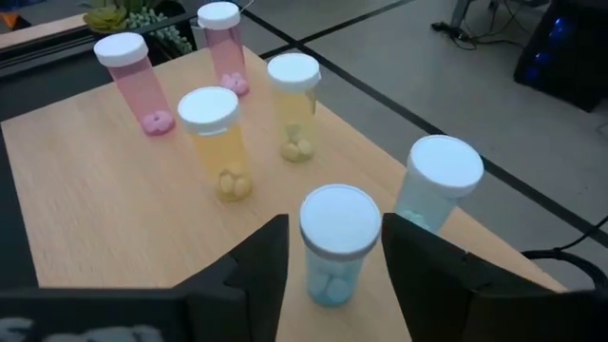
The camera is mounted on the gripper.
How far forward, along the gripper's axis, is the white ribbed cap at 207,107 from the tips of the jaws?
[A] 0.028 metres
[B] 0.058 metres
[C] 0.040 metres

C

Side of the white ribbed cap at 207,107 with respect to the end effector: left or right?
[A] left
[B] right

A

In the gripper's frame of reference, is the white ribbed cap at 207,107 up or down from the jaws' axis, and how much?
[A] 0.035 metres up
[B] 0.035 metres down

A

lateral/vertical alignment correction for the white bottle cap at 121,48
[A] 0.113 metres left, then 0.061 metres down
[B] 0.113 metres right, then 0.061 metres down
[C] 0.113 metres right, then 0.061 metres up
[D] 0.113 metres left, then 0.061 metres up

D

how far forward along the gripper's pointing direction is the white bottle cap at 121,48 relative to the finger tips
[A] 0.146 metres
[B] 0.087 metres
[C] 0.416 metres
[D] 0.247 metres

B

